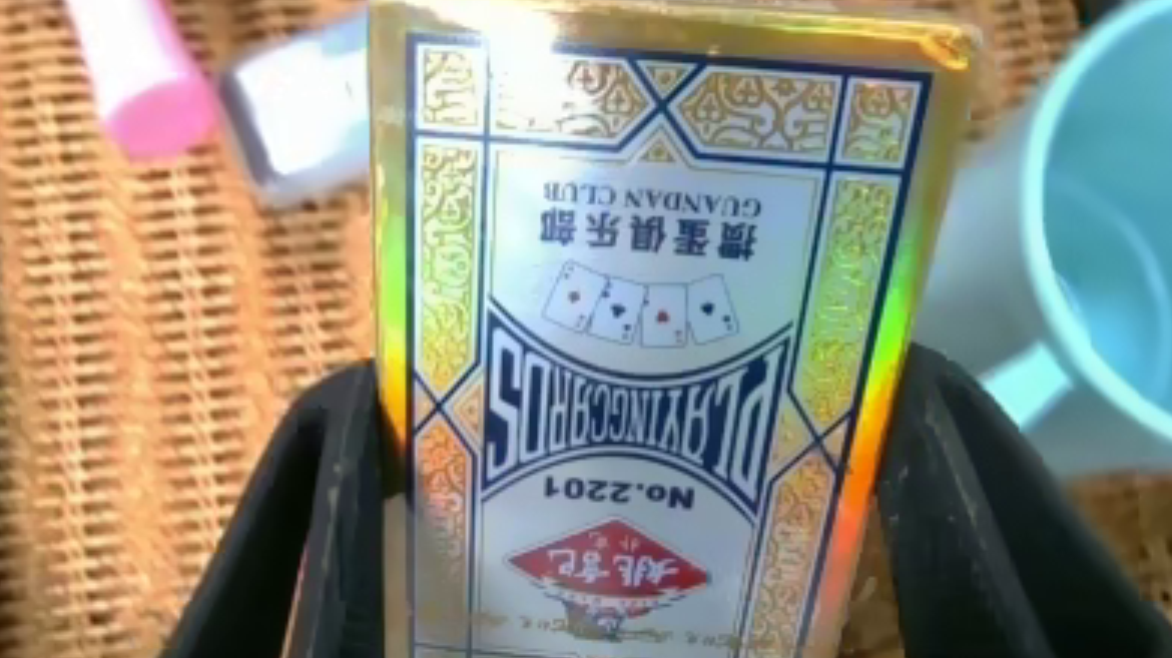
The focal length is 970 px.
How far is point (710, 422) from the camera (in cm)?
10.8
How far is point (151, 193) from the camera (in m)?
0.247
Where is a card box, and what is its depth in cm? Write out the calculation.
Position in the image: (638, 377)
Edge pixels: (378, 343), (893, 386)
Size in pixels = √((893 - 378)² + (386 - 343)²) = 517 px
True size ≈ 5.6 cm
Distance = focal length × true size / size in pixels = 970 × 5.6 / 517 = 10.5 cm
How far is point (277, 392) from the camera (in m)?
0.242
